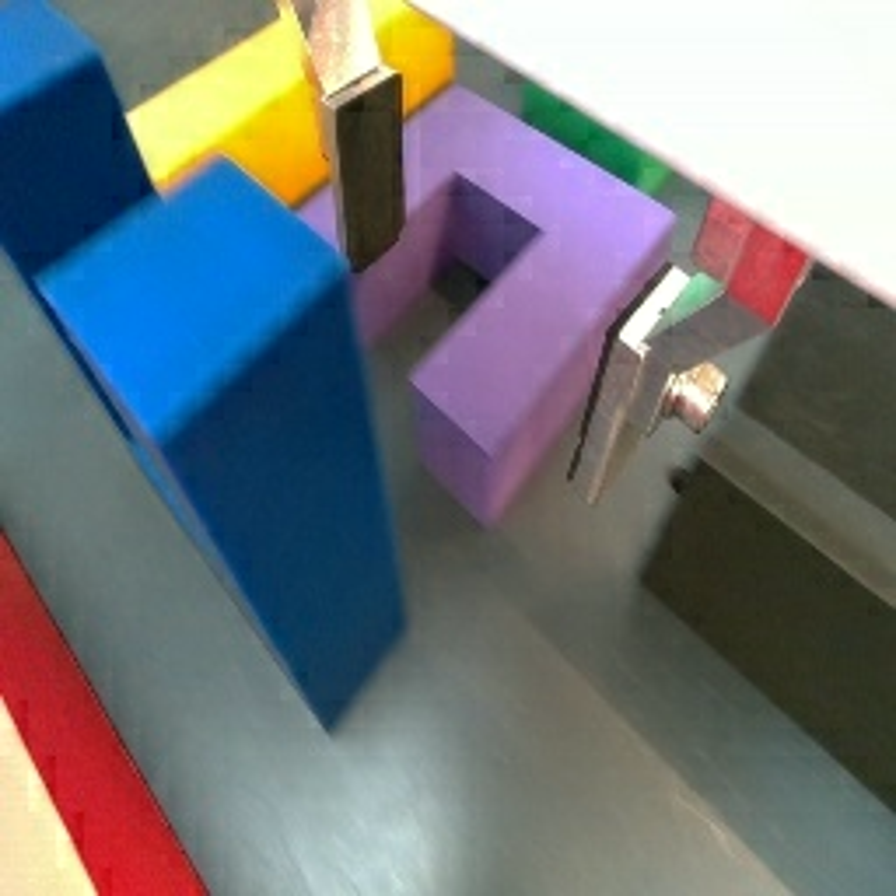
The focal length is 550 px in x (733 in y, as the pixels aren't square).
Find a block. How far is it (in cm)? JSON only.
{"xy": [215, 323], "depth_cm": 6.9}
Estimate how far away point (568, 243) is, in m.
0.180
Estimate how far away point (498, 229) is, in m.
0.198
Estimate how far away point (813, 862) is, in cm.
12.8
